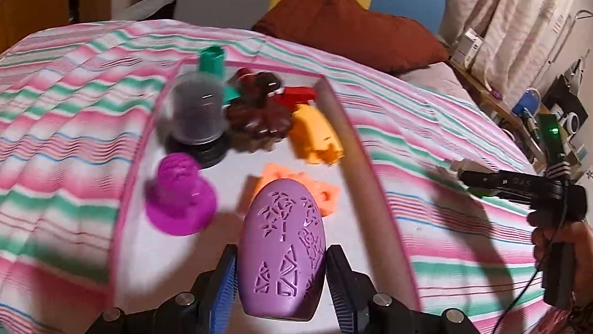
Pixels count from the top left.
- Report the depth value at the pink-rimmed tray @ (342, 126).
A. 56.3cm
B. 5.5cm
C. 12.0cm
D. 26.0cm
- D
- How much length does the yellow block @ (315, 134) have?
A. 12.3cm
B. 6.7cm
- B
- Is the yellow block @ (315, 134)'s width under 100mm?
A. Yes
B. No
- A
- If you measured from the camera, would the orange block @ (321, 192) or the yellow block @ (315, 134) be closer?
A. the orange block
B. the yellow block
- A
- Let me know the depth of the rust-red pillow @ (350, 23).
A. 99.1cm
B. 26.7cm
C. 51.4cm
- C
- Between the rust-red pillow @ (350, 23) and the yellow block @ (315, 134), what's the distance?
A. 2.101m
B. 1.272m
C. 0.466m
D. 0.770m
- C
